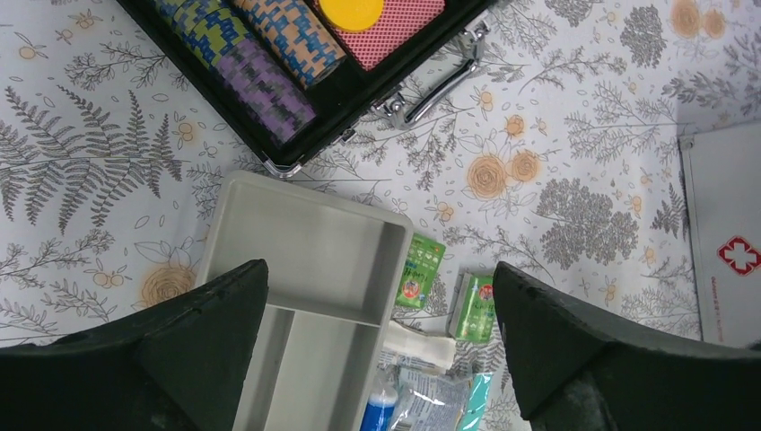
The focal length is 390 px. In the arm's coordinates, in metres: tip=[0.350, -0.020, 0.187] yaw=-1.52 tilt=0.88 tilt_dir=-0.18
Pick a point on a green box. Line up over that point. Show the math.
Green box: at (426, 250)
Where the gripper would land: (322, 237)
Gap right in the picture ≈ 0.085 m
Gap up in the picture ≈ -0.011 m
Picture right, in the arm's axes = (cos(yaw), sin(yaw)) = (cos(-1.52), sin(-1.52)) = (0.051, -0.999)
Picture up, in the arm's axes = (-sin(yaw), cos(yaw)) = (0.999, 0.051)
Move = gap right · picture right + gap up · picture up = 0.085 · (0.051, -0.999) + (-0.011) · (0.999, 0.051) = (-0.007, -0.085) m
Target = tip + move = (0.350, -0.020) + (-0.007, -0.085) = (0.343, -0.105) m
Distance to move = √((-0.007)² + (-0.085)²) = 0.085 m
Lined up before the move (within 0.02 m)? 0.085 ≥ 0.02, so no
